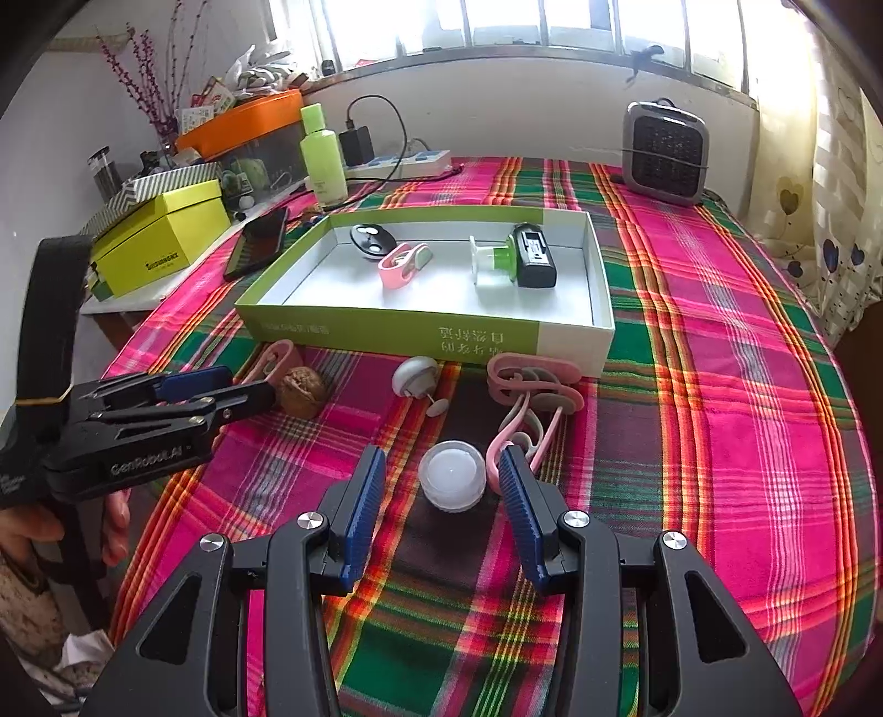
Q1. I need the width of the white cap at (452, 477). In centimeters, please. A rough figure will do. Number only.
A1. 3

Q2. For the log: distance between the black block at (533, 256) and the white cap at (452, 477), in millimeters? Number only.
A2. 161

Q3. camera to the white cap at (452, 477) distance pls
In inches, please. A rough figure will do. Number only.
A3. 5

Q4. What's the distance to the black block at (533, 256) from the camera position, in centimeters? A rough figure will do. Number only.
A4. 22

